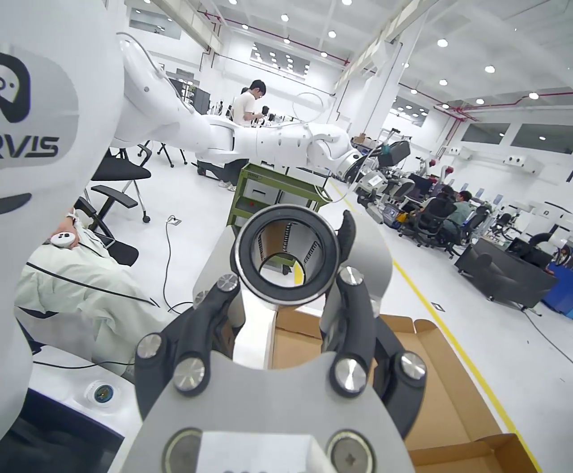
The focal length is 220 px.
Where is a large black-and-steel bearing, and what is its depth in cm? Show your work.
Location: (295, 230)
Edges: (278, 304), (295, 205)
Apparent size = √((295 - 278)² + (304 - 205)²) = 100 px
True size ≈ 4.7 cm
Distance = focal length × true size / apparent size = 220 × 4.7 / 100 = 10.3 cm
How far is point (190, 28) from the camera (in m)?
5.152
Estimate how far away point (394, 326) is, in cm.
62.0
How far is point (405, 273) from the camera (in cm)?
284.7
